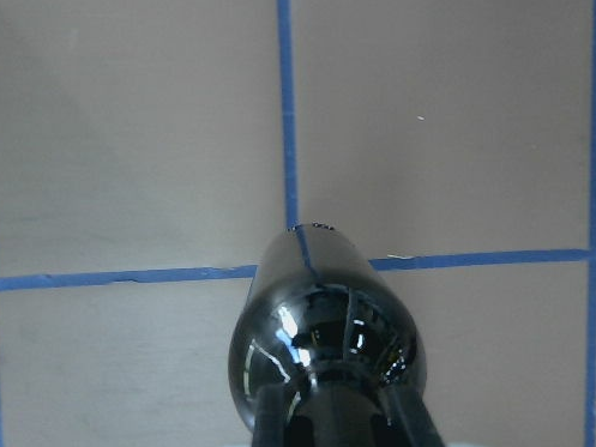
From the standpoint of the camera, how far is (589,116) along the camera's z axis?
436 mm

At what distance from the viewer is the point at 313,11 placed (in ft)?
1.382

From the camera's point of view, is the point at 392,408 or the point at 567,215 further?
the point at 567,215

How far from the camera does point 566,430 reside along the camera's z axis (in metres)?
0.460

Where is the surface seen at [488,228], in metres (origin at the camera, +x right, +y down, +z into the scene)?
(0.151, 0.004, 0.441)

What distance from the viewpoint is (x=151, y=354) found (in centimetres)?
44.3

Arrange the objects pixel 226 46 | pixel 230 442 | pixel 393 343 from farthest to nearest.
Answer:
pixel 230 442, pixel 226 46, pixel 393 343

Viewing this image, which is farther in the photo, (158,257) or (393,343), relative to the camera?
(158,257)

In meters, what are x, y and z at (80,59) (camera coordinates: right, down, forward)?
(-0.164, -0.124, 0.419)

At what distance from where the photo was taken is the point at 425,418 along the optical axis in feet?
0.452

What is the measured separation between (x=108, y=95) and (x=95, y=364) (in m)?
0.212

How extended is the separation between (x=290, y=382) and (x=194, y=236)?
10.77 inches

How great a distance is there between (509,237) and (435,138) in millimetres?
99

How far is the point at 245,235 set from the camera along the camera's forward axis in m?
0.436

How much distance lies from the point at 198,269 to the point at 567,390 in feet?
1.037

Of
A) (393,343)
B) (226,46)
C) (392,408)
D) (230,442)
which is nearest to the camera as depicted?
(392,408)

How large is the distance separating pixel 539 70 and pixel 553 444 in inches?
11.96

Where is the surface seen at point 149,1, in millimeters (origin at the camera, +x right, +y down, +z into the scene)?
(-112, -167, 417)

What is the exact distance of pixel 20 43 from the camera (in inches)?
16.41

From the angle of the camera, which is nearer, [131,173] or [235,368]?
[235,368]

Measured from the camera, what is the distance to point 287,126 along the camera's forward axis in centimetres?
42.9

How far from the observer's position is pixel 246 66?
1.390ft

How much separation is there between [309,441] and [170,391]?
34.0 cm
